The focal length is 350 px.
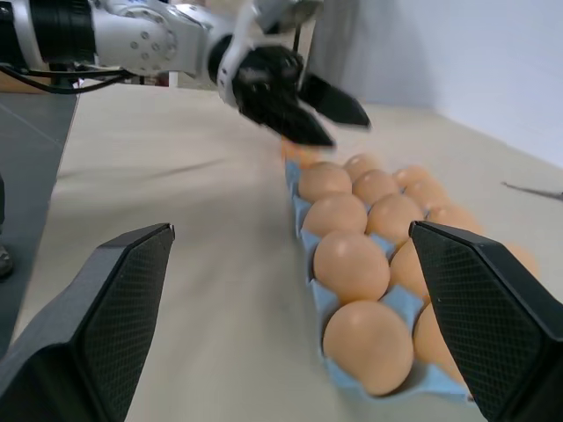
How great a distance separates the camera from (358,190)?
0.282 meters

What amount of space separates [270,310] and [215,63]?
198mm

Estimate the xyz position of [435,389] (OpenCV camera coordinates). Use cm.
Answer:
(6.7, 7.7, 14.5)

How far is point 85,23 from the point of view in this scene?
25.4 cm

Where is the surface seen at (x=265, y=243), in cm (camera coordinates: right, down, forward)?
(-0.8, 2.6, 26.4)

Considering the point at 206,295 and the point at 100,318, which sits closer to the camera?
the point at 100,318

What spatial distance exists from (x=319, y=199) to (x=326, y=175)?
0.115ft

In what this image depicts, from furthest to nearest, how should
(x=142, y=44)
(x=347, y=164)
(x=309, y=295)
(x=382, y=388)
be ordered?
(x=347, y=164) → (x=142, y=44) → (x=309, y=295) → (x=382, y=388)

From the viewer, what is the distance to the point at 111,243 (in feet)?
0.255

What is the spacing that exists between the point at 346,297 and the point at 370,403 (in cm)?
5.1

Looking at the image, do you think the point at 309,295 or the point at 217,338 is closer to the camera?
the point at 217,338

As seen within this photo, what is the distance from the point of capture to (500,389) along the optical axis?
2.56 inches

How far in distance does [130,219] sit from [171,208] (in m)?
0.034

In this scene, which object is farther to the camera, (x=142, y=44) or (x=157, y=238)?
(x=142, y=44)

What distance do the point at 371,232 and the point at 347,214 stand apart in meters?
0.022

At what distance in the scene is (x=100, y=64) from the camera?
0.921 ft

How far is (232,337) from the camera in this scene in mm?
184

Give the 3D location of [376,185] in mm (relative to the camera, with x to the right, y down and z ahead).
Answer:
(81, -19, 278)

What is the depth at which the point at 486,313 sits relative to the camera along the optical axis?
0.225 feet

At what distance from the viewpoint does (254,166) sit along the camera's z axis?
1.259ft

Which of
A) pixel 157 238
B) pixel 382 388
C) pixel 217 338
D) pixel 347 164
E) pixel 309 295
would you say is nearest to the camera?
pixel 157 238

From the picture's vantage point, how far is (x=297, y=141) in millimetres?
264

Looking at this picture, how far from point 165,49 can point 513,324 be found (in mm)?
292
